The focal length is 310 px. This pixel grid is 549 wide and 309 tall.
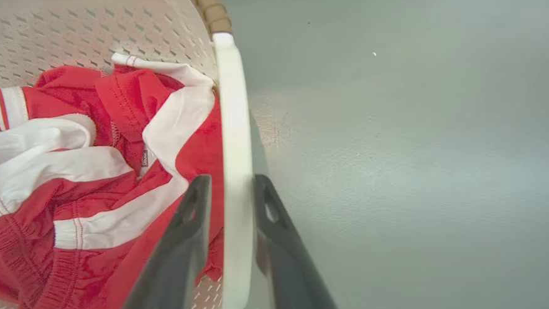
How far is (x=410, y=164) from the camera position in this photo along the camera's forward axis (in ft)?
0.807

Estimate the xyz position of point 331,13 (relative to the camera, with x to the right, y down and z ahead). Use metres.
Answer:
(0.046, -0.116, 0.265)

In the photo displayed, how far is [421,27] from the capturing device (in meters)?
0.259

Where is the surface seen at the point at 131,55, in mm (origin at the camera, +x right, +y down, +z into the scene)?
(-100, -70, 210)

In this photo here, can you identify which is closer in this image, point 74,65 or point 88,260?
point 88,260

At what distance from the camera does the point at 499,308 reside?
22.4cm

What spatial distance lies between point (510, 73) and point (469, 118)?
0.150 ft

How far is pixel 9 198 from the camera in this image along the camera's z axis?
15.9 cm

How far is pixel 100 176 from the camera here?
18.4 centimetres

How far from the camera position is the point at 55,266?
0.514ft

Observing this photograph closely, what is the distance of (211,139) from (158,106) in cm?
4.9

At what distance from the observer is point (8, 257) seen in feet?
0.540

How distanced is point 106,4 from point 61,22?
0.042m

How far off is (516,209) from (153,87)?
27.3 cm

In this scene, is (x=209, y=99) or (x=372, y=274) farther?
(x=372, y=274)

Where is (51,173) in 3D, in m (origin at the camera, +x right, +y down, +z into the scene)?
(-0.134, 0.011, 0.170)

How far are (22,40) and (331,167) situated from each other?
24.9 centimetres

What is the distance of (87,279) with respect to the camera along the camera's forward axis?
0.532 feet

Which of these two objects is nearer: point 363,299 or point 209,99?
point 209,99

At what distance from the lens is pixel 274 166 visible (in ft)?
0.819

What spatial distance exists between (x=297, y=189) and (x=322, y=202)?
2.3cm
